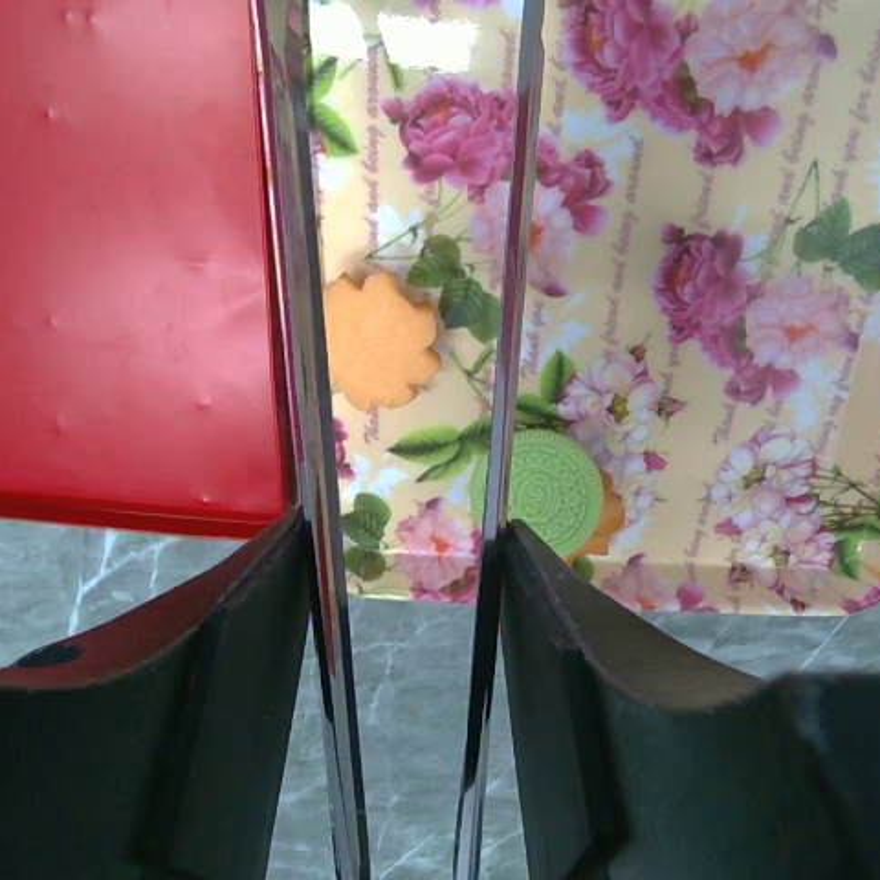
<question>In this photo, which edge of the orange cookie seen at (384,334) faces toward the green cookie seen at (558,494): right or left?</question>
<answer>right</answer>
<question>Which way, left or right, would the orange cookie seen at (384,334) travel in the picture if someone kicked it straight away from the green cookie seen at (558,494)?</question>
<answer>left</answer>
